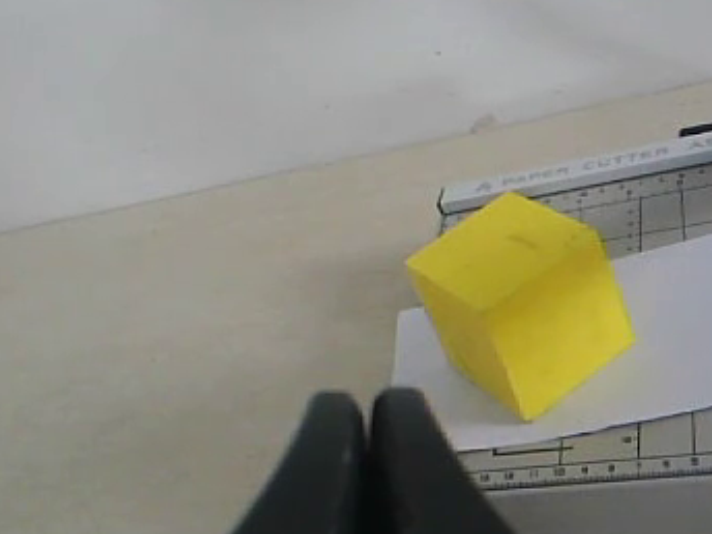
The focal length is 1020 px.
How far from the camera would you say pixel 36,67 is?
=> 79.5 cm
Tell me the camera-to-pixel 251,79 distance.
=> 75.1 cm
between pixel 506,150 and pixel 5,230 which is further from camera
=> pixel 5,230
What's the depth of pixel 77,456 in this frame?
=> 60.2 cm
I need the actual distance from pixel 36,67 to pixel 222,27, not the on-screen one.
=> 16.9 cm
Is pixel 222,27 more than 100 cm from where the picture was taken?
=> no
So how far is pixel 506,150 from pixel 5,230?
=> 48.2 cm
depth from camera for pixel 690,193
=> 50.1 cm
